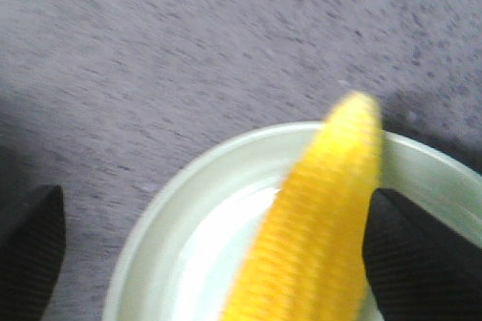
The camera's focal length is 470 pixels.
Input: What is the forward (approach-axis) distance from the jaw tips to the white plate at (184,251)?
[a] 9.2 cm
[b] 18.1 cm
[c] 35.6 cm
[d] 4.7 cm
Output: [a]
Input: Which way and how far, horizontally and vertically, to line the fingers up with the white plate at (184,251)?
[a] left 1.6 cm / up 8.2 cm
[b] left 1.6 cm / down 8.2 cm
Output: [b]
